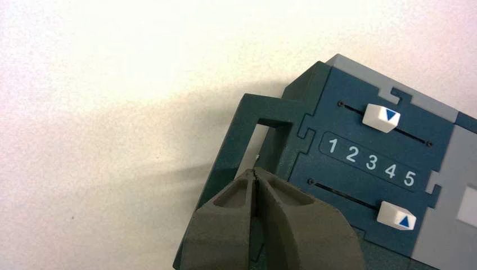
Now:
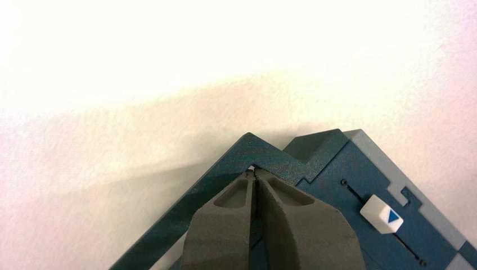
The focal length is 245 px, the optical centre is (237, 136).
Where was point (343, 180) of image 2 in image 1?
moved
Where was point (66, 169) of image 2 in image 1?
[113, 45]
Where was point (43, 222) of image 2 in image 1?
[92, 89]
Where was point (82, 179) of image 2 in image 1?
[126, 54]
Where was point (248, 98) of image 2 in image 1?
out of view
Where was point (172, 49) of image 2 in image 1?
out of view
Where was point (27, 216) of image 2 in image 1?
[79, 83]
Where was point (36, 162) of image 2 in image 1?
[86, 37]
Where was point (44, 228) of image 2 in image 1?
[93, 94]
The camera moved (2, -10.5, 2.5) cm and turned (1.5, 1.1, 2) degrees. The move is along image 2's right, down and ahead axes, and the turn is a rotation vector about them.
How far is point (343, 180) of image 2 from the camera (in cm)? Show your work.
Match in image 1: it moved, so can't triangulate
Depth: about 14.2 cm
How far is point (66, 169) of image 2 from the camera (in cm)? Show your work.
Match in image 1: (113, 45)
Lens distortion: small
Corrected for the turn = (113, 45) rotated by (-1.5, -1.1, -2) degrees = (105, 56)
Shift in y = 56 - 169 = -113 px
Pixels from centre = 56 - 136 = -80 px
Depth = (focal length * move down - pixels from centre * move ahead) / shift = (245 * (-10.5) - (-80) * 2.5) / (-113) = (-2572.5 - (-200)) / (-113) = -2372.5 / (-113) = 21.0 cm
